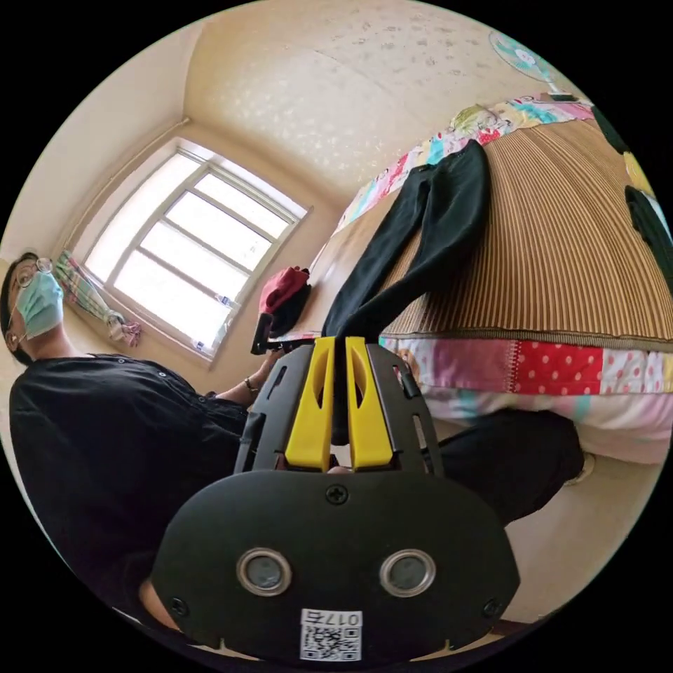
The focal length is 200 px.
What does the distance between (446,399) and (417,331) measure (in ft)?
0.394

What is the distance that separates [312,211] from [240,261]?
0.969 meters

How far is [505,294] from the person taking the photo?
0.672 ft

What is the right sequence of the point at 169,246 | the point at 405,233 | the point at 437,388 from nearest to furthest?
the point at 437,388, the point at 405,233, the point at 169,246

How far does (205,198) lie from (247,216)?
1.894 ft

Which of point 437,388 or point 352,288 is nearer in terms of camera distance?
point 437,388

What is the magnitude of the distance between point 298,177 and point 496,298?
8.165 feet

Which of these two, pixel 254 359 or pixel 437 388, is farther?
pixel 254 359

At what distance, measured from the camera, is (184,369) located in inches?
58.85

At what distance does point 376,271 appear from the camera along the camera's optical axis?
51.6 centimetres

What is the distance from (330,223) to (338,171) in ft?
1.957

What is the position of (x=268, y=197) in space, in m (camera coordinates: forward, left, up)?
(1.868, 0.779, 1.725)

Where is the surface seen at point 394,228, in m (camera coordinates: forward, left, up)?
(0.570, -0.200, 0.379)

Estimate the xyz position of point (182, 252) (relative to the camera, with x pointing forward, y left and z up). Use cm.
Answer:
(155.3, 157.7, 94.4)

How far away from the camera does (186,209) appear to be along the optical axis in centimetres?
150.6

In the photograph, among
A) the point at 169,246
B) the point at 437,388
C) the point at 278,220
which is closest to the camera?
the point at 437,388

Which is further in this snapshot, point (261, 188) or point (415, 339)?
point (261, 188)

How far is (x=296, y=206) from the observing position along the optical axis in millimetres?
1887

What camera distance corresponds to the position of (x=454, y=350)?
0.819ft

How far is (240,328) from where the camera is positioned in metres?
1.726

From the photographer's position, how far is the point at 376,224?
780mm

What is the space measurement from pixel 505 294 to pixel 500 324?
0.051 meters

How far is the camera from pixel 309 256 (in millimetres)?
1941
